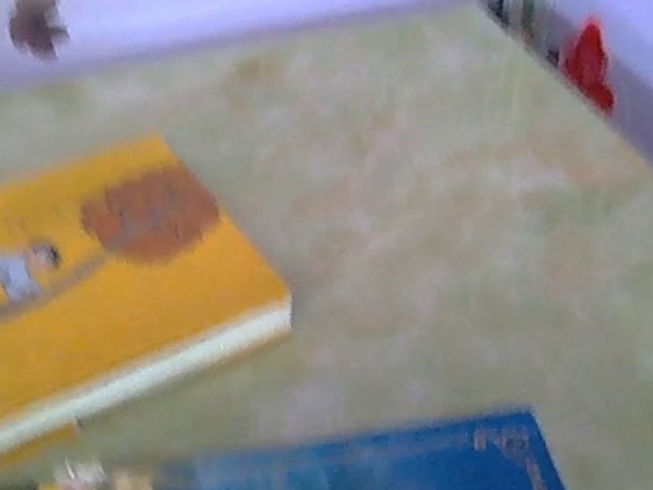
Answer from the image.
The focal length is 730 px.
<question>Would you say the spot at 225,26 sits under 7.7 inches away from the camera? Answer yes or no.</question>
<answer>No</answer>
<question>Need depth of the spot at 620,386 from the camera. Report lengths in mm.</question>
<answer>254 millimetres</answer>
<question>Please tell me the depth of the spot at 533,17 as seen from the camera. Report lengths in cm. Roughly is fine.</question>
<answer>50 centimetres</answer>
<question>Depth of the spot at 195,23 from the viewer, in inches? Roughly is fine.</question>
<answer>18 inches</answer>
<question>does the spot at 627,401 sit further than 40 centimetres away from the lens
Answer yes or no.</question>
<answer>No</answer>
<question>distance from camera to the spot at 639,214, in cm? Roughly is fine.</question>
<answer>32 centimetres</answer>
